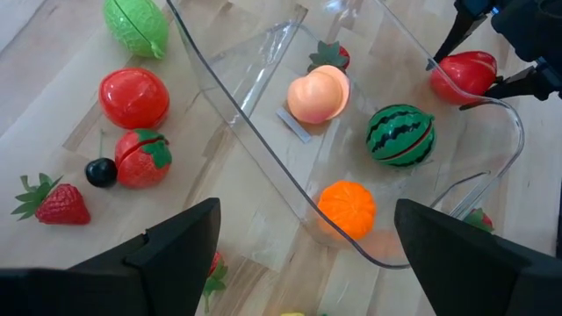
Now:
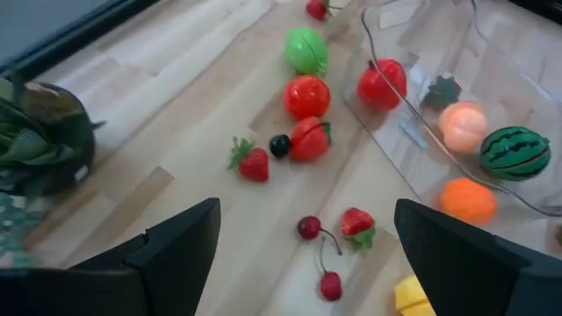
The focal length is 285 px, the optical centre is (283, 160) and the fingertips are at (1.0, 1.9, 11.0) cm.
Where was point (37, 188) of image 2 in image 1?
out of view
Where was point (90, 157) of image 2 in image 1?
out of view
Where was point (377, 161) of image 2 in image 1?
[242, 166]
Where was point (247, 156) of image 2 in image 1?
[44, 200]
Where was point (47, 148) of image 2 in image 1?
out of view
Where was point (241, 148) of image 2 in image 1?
[38, 189]
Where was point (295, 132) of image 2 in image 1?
[117, 152]
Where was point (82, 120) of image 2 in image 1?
out of view
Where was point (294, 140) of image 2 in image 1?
[117, 164]
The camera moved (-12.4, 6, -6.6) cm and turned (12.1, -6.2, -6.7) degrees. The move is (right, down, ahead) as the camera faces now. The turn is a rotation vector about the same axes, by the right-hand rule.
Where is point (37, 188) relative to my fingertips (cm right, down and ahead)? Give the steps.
In image 1: out of view, so can't triangulate
Depth ≈ 20.2 cm
Right of the camera ≈ -17.7 cm
Down from the camera ≈ 2.0 cm
From the fingertips = (right, down, depth) - fingertips = (-17.7, 2.0, 20.2) - (1.0, 1.9, 11.0) = (-18.7, 0.1, 9.2) cm
If I closed now, would that point be between the fingertips? no
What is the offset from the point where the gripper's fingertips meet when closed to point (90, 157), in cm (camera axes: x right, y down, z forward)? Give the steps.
In image 1: out of view, so can't triangulate
Depth ≈ 26.3 cm
Right of the camera ≈ -18.1 cm
Down from the camera ≈ -0.3 cm
From the fingertips = (right, down, depth) - fingertips = (-18.1, -0.3, 26.3) - (1.0, 1.9, 11.0) = (-19.1, -2.2, 15.3) cm
If I closed now, would that point be between the fingertips? no
